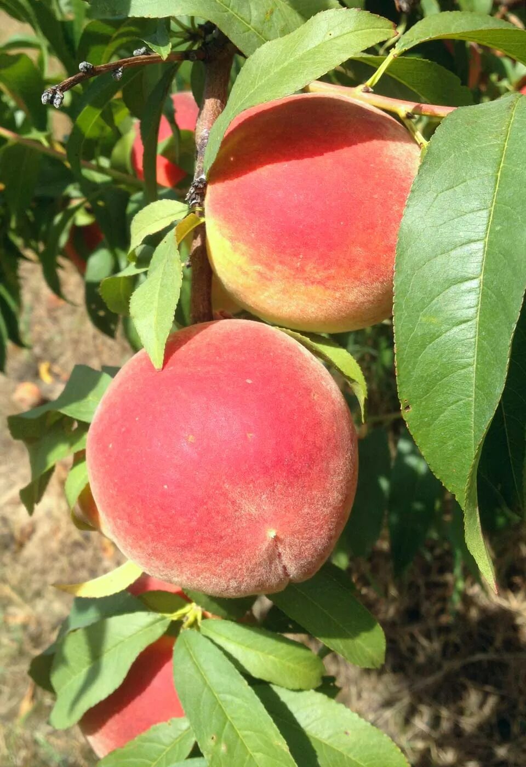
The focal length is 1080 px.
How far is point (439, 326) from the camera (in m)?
0.265
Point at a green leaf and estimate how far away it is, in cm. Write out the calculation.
Location: (298, 62)
Edge pixels: (205, 155), (372, 15)
Apparent span = √((372 - 205)² + (155 - 15)²) = 218 px
Physical span ≈ 5.9 cm
Distance from the camera = focal length × physical span / apparent span = 1080 × 5.9 / 218 = 29.2 cm
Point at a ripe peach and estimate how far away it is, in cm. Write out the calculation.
Location: (224, 460)
Edge pixels: (201, 324), (247, 594)
Apparent span = √((247 - 201)² + (594 - 324)²) = 274 px
Physical span ≈ 7.5 cm
Distance from the camera = focal length × physical span / apparent span = 1080 × 7.5 / 274 = 29.6 cm
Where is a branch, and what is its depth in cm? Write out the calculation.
Location: (199, 183)
Edge pixels: (194, 321), (222, 36)
Apparent span = √((222 - 194)² + (321 - 36)²) = 286 px
Physical span ≈ 9.1 cm
Distance from the camera = focal length × physical span / apparent span = 1080 × 9.1 / 286 = 34.4 cm
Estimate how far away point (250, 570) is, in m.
0.298
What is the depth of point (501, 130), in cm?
27.1
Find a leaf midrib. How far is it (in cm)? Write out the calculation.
Location: (480, 292)
Edge pixels: (464, 498), (516, 99)
Apparent span = √((516 - 464)² + (498 - 99)²) = 402 px
Physical span ≈ 9.7 cm
Distance from the camera = focal length × physical span / apparent span = 1080 × 9.7 / 402 = 26.1 cm
